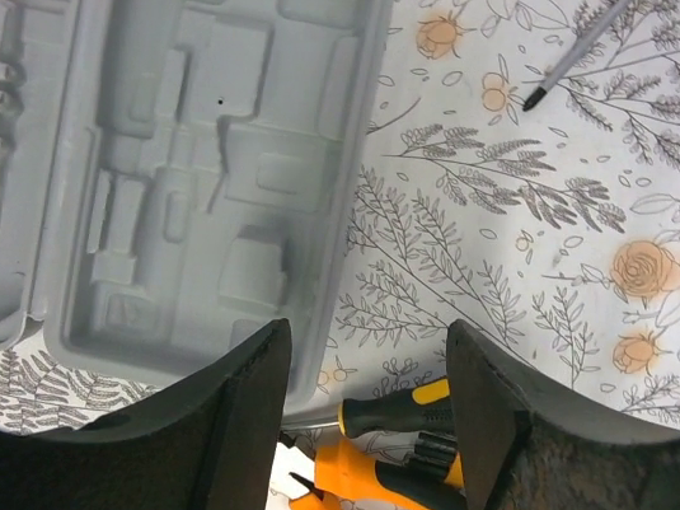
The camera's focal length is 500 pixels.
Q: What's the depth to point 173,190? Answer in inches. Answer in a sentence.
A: In this image, the depth of point 173,190 is roughly 9 inches.
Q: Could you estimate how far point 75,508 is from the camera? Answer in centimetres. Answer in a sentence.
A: From the lens, point 75,508 is about 5 centimetres away.
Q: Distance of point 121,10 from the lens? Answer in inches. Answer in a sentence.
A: Point 121,10 has a depth from the camera of 9 inches.
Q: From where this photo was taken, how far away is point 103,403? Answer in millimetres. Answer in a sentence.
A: The estimated depth of point 103,403 from the camera is 243 millimetres.
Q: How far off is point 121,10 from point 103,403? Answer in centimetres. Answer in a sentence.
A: The real-world distance between point 103,403 and point 121,10 is approximately 18 centimetres.
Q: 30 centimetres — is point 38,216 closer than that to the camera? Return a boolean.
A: True
